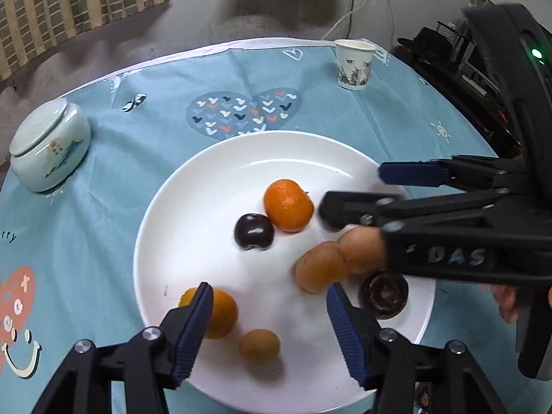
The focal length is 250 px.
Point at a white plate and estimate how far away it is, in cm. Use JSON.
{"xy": [185, 245], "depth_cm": 20.5}
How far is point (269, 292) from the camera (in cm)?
19.3
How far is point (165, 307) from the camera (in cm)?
17.1
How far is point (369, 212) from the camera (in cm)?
10.9
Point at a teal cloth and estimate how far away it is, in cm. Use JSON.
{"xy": [73, 234], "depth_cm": 20.5}
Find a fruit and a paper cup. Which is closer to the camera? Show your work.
Fruit: at (288, 205), depth ≈ 19.0 cm
Paper cup: at (354, 55), depth ≈ 30.5 cm
Depths: 19.0 < 30.5
Closer: fruit
